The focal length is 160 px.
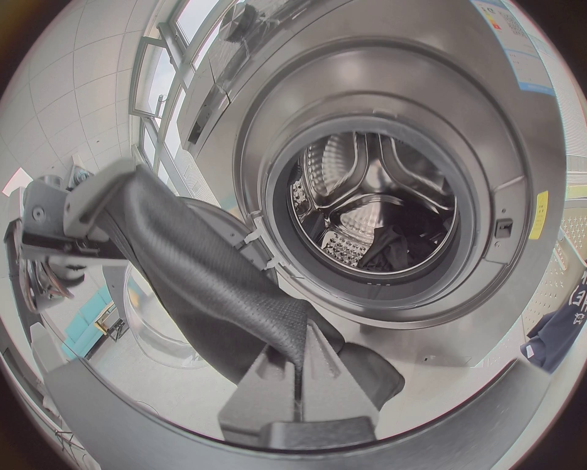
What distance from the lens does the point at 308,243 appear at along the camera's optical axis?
0.373 metres

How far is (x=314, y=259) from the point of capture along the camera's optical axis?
362mm

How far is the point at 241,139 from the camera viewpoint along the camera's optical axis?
0.710 ft

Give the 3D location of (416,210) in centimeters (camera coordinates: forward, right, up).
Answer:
(38.9, 35.7, 7.1)

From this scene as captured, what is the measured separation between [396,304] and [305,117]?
31.8cm

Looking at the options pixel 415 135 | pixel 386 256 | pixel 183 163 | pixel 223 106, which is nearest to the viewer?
pixel 415 135

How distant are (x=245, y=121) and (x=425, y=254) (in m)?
0.403

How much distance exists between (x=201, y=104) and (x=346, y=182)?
41.9 cm

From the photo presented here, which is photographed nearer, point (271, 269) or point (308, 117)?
point (308, 117)

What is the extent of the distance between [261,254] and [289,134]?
0.234 meters

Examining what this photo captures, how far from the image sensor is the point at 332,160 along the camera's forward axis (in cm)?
45.3

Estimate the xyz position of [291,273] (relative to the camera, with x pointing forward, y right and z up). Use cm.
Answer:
(38.5, -0.7, -9.6)

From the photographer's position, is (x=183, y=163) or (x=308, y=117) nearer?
(x=308, y=117)

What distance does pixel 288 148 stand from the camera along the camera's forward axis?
0.186 metres

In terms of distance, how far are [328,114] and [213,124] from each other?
19.9 cm

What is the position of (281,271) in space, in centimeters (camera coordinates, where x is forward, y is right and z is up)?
(39.4, -3.3, -9.4)

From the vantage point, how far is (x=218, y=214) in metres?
0.287

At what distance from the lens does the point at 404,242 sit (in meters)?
0.308

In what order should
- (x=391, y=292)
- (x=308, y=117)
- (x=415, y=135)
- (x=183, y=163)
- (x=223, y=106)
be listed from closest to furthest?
(x=415, y=135) → (x=308, y=117) → (x=223, y=106) → (x=391, y=292) → (x=183, y=163)

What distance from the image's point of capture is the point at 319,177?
1.698 feet

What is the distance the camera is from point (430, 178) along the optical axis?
31.9 cm

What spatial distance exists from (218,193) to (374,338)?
1.800 ft

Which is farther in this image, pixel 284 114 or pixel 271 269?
pixel 271 269
